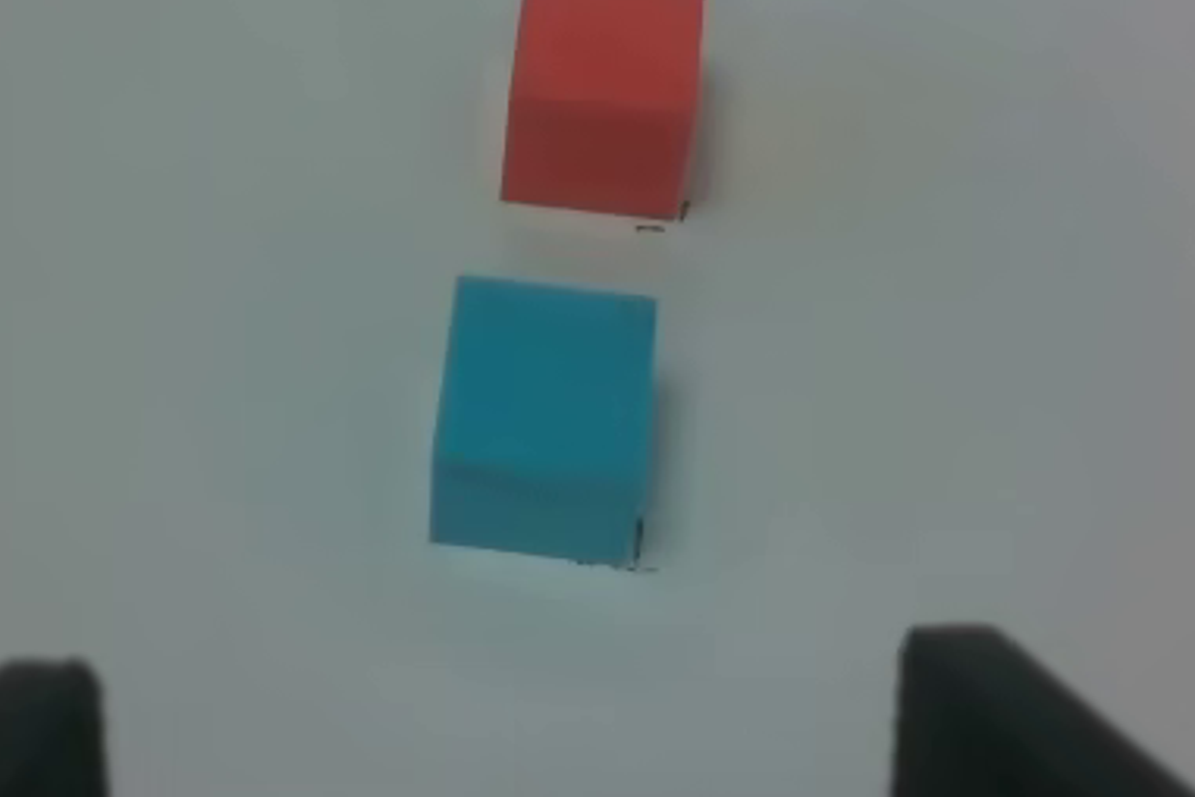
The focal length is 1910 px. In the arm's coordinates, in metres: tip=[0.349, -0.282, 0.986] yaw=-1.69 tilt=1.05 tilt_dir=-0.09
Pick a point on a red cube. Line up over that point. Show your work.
Red cube: pixel (603, 76)
Going straight down, the gripper lands: below the picture
Error right in the picture: about 0.039 m
Error up in the picture: about 0.230 m
Picture right, in the arm's axes = (cos(yaw), sin(yaw)) = (cos(-1.69), sin(-1.69)) = (-0.119, -0.993)
Picture up, in the arm's axes = (-sin(yaw), cos(yaw)) = (0.993, -0.119)
Move = error right * picture right + error up * picture up = 0.039 * (-0.119, -0.993) + 0.230 * (0.993, -0.119) = (0.224, -0.066) m
Goal = tip + move = (0.349, -0.282) + (0.224, -0.066) = (0.573, -0.348) m
Length of the move = sqrt(0.224^2 + (-0.066)^2) = 0.234 m
Lined up before moving (within 0.02 m)? 0.234 >= 0.02, so no
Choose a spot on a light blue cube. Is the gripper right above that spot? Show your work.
Light blue cube: pixel (541, 409)
Going straight down, the gripper lands: below the picture
Error right in the picture: about 0.021 m
Error up in the picture: about 0.151 m
Picture right, in the arm's axes = (cos(yaw), sin(yaw)) = (cos(-1.69), sin(-1.69)) = (-0.119, -0.993)
Picture up, in the arm's axes = (-sin(yaw), cos(yaw)) = (0.993, -0.119)
Move = error right * picture right + error up * picture up = 0.021 * (-0.119, -0.993) + 0.151 * (0.993, -0.119) = (0.147, -0.039) m
Goal = tip + move = (0.349, -0.282) + (0.147, -0.039) = (0.496, -0.321) m
Length of the move = sqrt(0.147^2 + (-0.039)^2) = 0.152 m
Lined up (within 0.02 m)? 0.152 >= 0.02, so no
